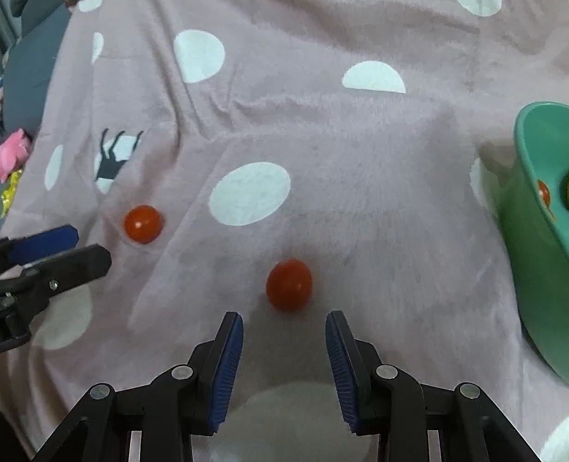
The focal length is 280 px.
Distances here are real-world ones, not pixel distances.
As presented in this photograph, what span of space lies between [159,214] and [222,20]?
0.23m

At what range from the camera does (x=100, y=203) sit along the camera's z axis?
258 mm

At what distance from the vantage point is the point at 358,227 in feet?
0.59

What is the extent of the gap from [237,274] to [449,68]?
0.984ft

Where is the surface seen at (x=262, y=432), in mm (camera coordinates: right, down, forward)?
(-10, 87, 101)

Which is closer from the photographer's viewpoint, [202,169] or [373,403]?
[373,403]

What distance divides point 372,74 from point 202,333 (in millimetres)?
289

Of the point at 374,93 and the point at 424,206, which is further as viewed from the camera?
the point at 374,93

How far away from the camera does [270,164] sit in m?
0.24

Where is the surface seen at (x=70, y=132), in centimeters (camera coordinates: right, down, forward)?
(-30.2, -14.4, 30.1)

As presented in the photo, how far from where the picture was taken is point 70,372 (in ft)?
0.41

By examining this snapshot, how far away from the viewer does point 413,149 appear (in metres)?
0.20

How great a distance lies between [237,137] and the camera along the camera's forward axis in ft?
0.91

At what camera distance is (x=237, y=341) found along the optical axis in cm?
10.2

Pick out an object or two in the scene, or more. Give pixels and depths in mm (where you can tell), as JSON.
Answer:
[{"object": "green bowl", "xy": [522, 161], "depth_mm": 95}, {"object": "pink toy", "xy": [11, 151]}]

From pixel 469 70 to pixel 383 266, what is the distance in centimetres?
25.6

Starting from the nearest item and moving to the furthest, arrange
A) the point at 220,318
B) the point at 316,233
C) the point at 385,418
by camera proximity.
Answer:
the point at 385,418, the point at 220,318, the point at 316,233

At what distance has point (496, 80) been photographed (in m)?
0.22
